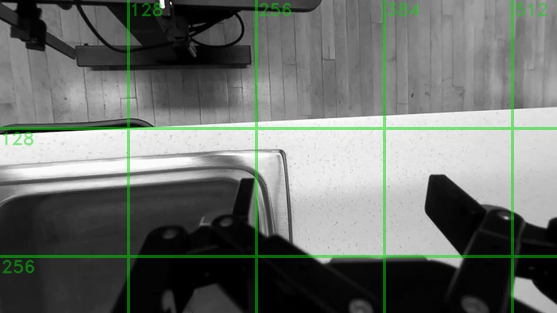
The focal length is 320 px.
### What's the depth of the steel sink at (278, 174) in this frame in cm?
about 48.6 cm

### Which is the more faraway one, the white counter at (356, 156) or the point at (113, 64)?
the point at (113, 64)

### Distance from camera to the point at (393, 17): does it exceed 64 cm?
yes

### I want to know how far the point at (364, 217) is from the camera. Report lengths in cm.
about 53.5 cm

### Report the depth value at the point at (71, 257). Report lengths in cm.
about 52.7 cm

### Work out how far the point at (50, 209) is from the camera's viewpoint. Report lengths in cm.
about 50.5 cm

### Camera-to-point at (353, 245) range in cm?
about 53.4 cm

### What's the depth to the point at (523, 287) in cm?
about 61.7 cm

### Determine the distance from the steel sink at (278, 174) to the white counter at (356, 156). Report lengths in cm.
about 13.5 cm

